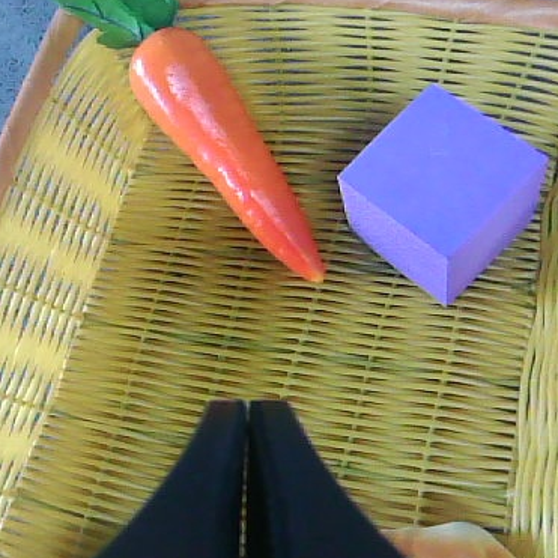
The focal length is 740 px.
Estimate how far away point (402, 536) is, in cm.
29.1
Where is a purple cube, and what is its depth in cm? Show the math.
Location: (442, 187)
Edge pixels: (381, 255), (501, 126)
Span in pixels = sqrt((501 - 381)^2 + (255 - 126)^2) = 176 px
True span ≈ 7.7 cm
Distance from the camera = focal length * true span / span in pixels = 740 * 7.7 / 176 = 32.4 cm
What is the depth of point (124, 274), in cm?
38.2
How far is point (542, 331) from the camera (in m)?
0.327
